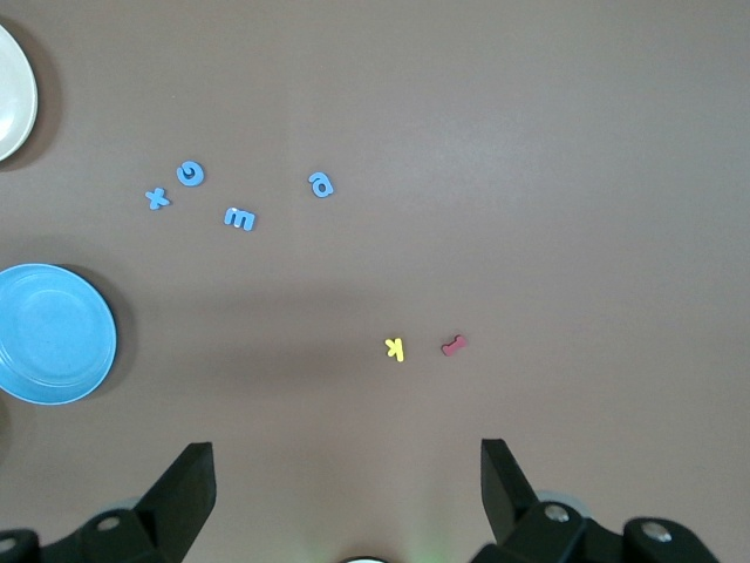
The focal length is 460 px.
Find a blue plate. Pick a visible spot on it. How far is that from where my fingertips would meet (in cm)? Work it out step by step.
Where the fingertips would meet: at (347, 448), depth ≈ 16.4 cm
Blue plate: at (59, 334), depth ≈ 63.1 cm
Forward = object depth - fingertip depth = 63.1 - 16.4 = 46.7 cm
Right of the fingertips ≈ -43.7 cm
Down from the fingertips ≈ 1.3 cm
Distance = √(forward² + right² + down²) = √(46.7² + (-43.7)² + 1.3²) = 64.0 cm
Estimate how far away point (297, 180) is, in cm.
60.4
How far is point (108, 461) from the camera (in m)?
0.67
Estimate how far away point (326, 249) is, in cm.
61.7
